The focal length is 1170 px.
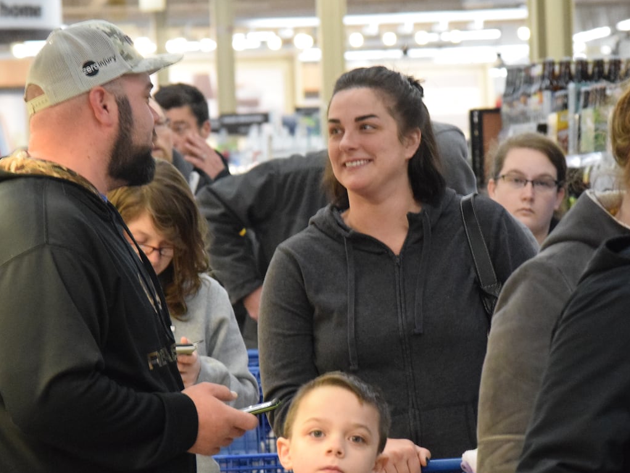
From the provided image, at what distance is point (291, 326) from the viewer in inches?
116

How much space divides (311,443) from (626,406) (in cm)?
108

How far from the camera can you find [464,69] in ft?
118

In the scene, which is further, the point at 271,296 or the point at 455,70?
the point at 455,70

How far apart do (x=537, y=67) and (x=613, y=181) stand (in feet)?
13.4

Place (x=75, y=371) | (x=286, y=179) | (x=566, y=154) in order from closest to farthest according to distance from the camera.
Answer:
(x=75, y=371) → (x=286, y=179) → (x=566, y=154)

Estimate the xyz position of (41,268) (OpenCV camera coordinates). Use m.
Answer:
(-0.47, 0.06, 2.03)

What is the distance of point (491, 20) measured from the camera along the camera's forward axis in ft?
93.9

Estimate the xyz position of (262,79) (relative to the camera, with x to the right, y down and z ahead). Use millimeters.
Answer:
(-1525, -4568, 34054)

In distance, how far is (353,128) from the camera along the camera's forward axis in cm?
300

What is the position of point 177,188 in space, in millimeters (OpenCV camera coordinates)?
(-382, -133, 3256)

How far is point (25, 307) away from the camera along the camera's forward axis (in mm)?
2019

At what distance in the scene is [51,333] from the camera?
2.01m

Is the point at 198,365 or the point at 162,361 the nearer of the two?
the point at 162,361

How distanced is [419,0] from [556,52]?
593 inches

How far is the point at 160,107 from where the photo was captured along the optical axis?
5.99 m

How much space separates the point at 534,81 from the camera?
6.33 m

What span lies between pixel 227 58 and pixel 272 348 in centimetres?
1376

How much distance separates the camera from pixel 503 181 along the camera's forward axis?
4.41 m

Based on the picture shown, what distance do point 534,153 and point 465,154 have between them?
37cm

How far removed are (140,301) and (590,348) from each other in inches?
35.9

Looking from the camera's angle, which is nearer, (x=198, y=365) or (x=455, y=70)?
(x=198, y=365)

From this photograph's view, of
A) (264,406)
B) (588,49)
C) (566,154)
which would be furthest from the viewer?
(588,49)
